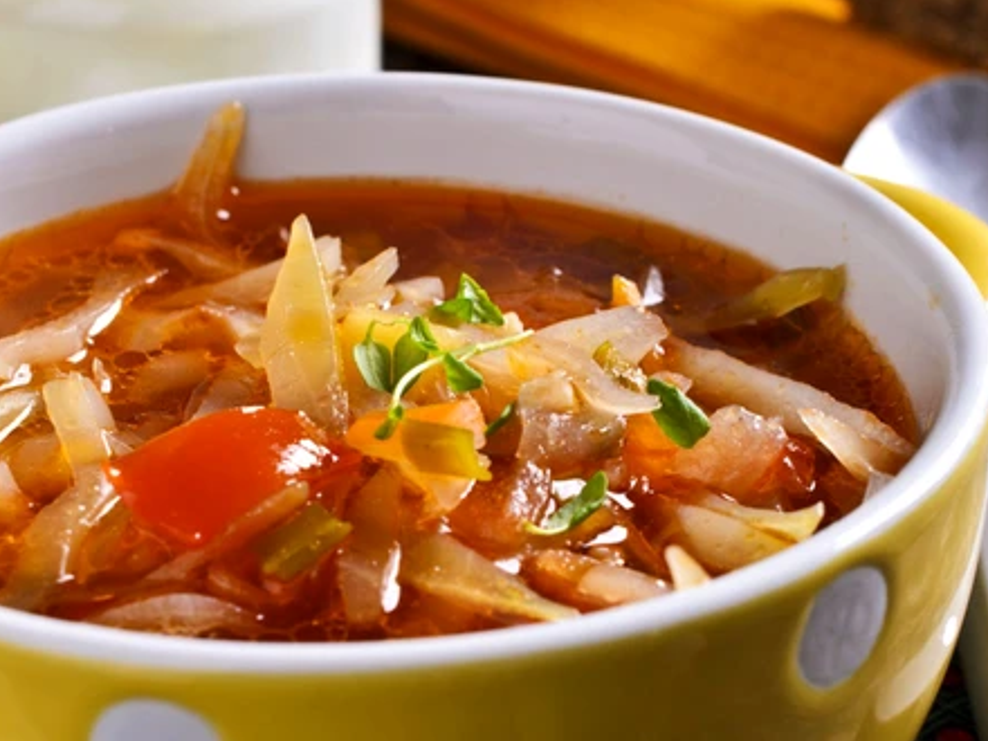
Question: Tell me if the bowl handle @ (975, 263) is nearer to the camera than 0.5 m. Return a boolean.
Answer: True

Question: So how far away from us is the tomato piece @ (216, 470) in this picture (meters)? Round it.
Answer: 0.32 m.

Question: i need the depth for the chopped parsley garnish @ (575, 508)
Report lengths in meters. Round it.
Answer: 0.32 m.

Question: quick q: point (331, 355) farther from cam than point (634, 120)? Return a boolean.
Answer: False

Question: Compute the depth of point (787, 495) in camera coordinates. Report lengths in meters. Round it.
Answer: 0.34 m.

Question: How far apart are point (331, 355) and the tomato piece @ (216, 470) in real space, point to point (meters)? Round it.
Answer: 0.03 m.

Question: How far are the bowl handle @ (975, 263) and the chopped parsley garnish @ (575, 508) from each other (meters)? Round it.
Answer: 0.08 m.

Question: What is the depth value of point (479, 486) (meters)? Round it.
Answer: 0.32 m.

